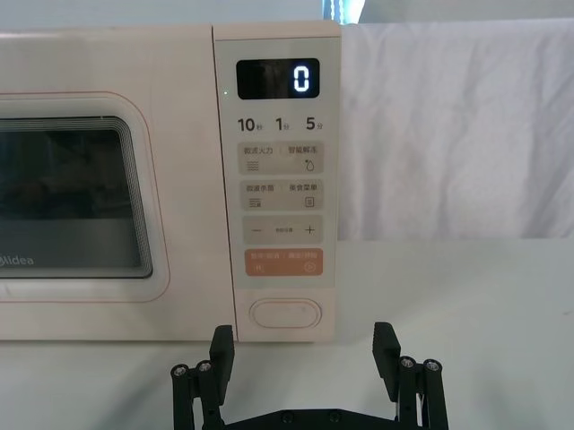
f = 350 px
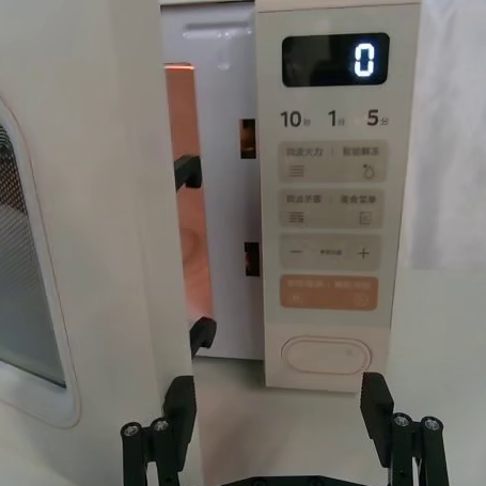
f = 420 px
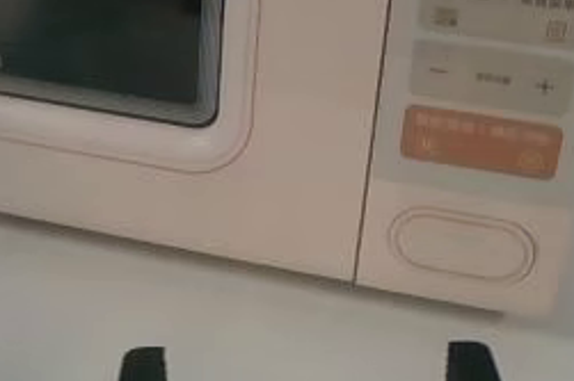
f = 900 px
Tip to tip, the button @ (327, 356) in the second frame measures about 5.8 centimeters.
